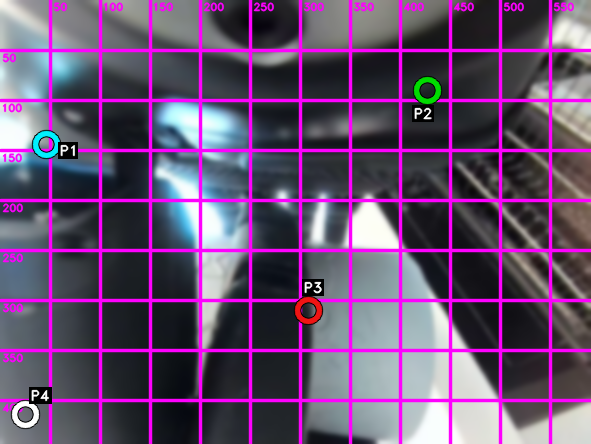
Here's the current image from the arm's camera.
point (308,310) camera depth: 7.6 centimeters
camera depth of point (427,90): 4.7 centimeters
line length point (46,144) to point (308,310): 6.5 centimeters
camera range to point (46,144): 4.7 centimeters
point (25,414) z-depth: 4.7 centimeters
